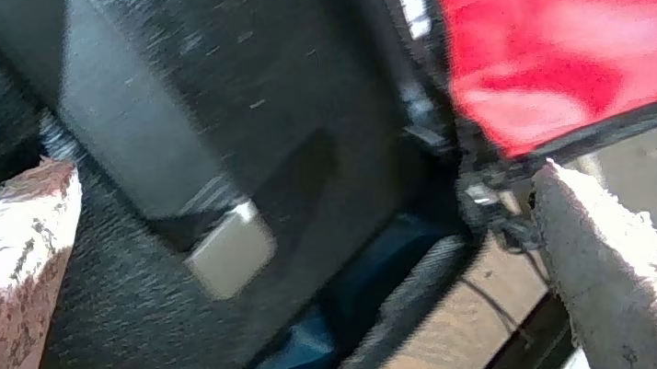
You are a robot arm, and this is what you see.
The z-distance from the camera to the spot at 331,148 is twenty centimetres.
The z-distance from the camera to the spot at 85,183 is fifteen centimetres.
The z-distance from the camera to the spot at 429,265 is twenty-one centimetres.
The z-distance from the camera to the spot at 322,146 is nineteen centimetres.
The z-distance from the camera to the spot at 507,70 is twenty centimetres.
The z-distance from the camera to the spot at 582,144 is twenty-one centimetres.
The spot at 427,47 lies at roughly twenty centimetres from the camera.
In the real scene, the spot at 429,265 and the spot at 507,70 are separated by seven centimetres, point to point.
